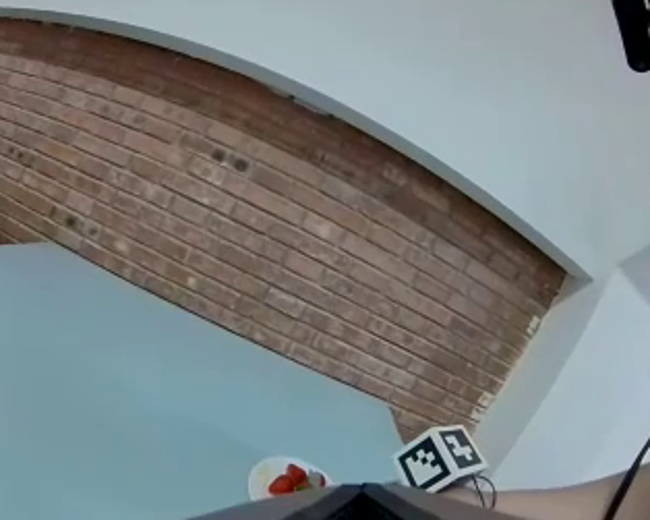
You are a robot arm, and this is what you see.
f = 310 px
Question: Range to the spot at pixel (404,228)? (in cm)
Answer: 88.7

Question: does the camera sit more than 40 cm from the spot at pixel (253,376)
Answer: Yes

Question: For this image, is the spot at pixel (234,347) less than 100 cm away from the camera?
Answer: Yes

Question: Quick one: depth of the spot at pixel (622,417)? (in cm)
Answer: 69.6

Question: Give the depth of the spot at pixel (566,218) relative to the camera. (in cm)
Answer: 74.7

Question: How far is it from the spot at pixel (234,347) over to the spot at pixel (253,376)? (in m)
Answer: 0.134

